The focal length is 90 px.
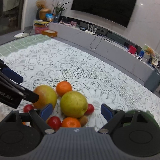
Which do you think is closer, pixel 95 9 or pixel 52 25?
pixel 95 9

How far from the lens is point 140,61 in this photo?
1350 mm

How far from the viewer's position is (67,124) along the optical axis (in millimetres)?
180

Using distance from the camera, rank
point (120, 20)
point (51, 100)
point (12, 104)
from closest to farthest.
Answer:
point (12, 104) < point (51, 100) < point (120, 20)

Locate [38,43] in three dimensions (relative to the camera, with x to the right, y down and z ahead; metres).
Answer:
(-0.261, -0.233, 0.509)

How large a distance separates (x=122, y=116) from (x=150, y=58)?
1.89m

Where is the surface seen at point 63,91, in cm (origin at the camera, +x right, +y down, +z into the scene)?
(-4.5, 3.0, 24.9)

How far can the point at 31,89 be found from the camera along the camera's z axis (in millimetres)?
255

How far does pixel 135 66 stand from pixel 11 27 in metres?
3.36

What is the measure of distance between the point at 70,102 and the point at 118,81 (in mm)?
306

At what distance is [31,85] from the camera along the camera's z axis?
26.7 centimetres

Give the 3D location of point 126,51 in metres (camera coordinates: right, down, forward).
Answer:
(0.801, -0.493, 1.411)

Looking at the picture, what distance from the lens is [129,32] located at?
140.4 cm

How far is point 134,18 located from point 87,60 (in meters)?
1.59

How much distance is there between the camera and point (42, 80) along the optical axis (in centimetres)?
30.0

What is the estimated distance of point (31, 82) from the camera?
0.911 ft

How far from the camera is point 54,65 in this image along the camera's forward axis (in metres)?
0.38

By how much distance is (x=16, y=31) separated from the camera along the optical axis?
1.91 metres

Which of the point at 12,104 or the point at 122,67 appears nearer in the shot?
the point at 12,104

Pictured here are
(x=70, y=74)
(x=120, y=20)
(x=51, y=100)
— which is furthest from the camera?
(x=120, y=20)

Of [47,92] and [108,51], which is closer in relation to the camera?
[47,92]

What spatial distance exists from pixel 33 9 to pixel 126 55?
272.2cm

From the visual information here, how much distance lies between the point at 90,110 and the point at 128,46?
182.8cm
